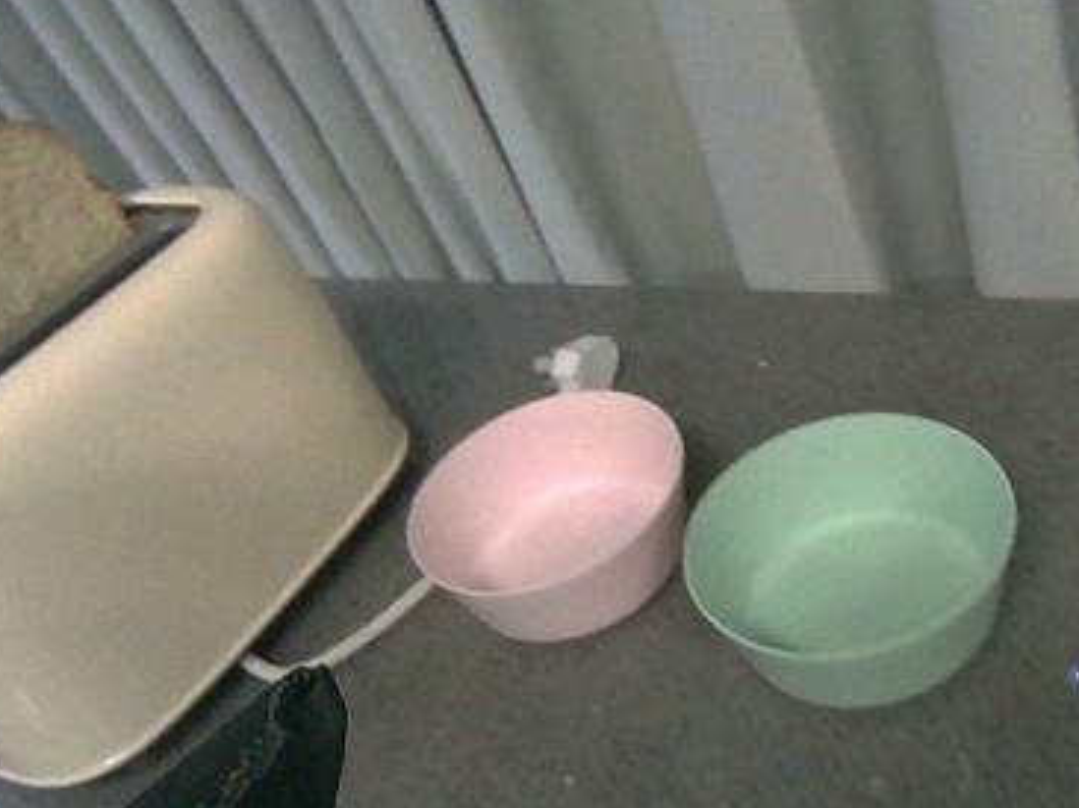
- If the image centre were the origin and the x-axis pointed left, would the green bowl at pixel (847, 547)'s x value be negative or positive?
- Negative
- After spinning the image a full circle, would the green bowl at pixel (847, 547) lie right or left of centre?
- Right
